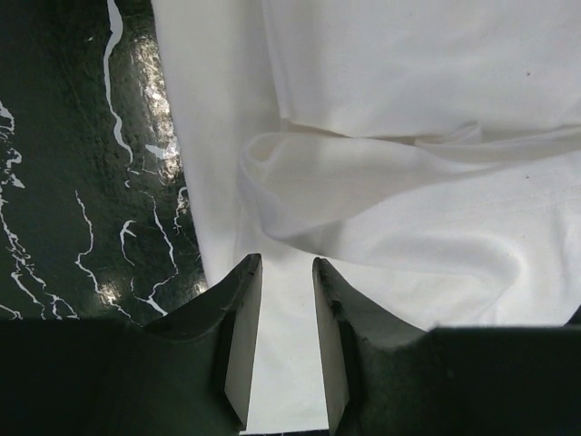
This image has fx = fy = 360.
How far do I need to slide sideways to line up with the white cloth near (x=455, y=229)?
Answer:
right: 7.3 cm
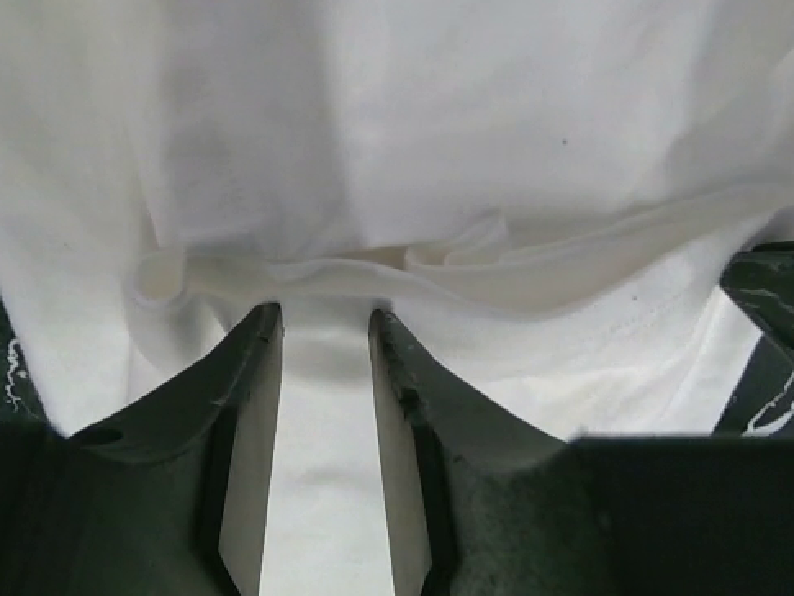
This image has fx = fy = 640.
How far do I need to slide sideways to line up with the white cloth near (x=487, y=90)?
Answer:
right: 3.5 cm
